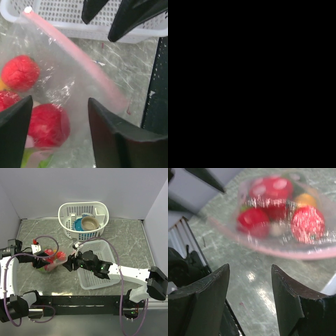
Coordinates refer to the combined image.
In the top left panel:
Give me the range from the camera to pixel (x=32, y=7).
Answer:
41 centimeters
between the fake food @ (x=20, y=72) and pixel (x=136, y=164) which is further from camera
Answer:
the fake food @ (x=20, y=72)
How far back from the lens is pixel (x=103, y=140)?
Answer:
9 centimeters
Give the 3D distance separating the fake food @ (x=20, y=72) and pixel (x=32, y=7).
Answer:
23 centimeters
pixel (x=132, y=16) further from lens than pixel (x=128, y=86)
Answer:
no
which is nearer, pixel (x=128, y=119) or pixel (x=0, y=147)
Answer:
pixel (x=0, y=147)
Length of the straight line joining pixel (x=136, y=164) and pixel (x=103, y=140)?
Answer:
4 centimeters
